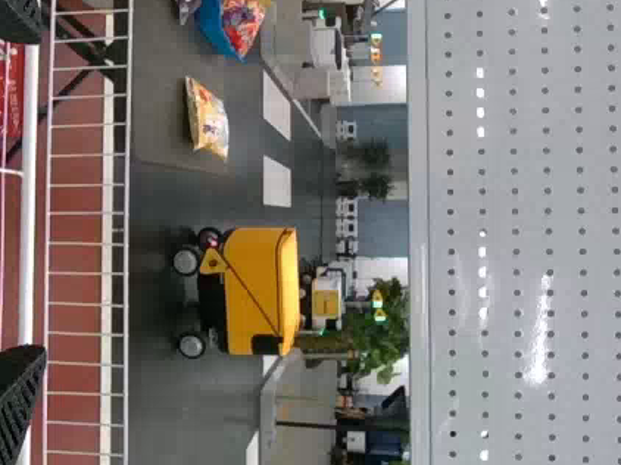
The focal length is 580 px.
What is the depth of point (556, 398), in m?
0.45
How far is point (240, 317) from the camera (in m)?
3.44
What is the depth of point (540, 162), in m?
0.46
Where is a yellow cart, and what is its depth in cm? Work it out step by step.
Pixel: (246, 268)
Edge pixels: (234, 230), (239, 354)
Size in the image = √((239 − 234)² + (354 − 230)²) = 124 px
Real size ≈ 73.9 cm
Depth = focal length × real size / size in the image = 580 × 73.9 / 124 = 345.7 cm
